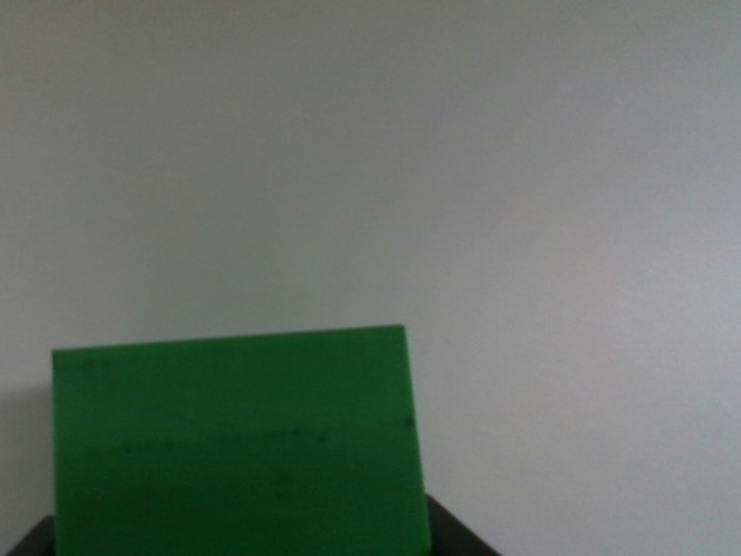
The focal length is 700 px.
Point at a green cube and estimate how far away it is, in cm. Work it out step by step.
Pixel: (240, 447)
Opposite edges: (56, 445), (417, 440)
Size in pixels = sqrt((417 - 56)^2 + (445 - 440)^2) = 361 px
Physical size: about 4.7 cm
Depth = focal length * physical size / size in pixels = 700 * 4.7 / 361 = 9.1 cm
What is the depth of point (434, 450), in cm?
15.6
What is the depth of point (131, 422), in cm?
9.0
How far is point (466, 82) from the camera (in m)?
0.165
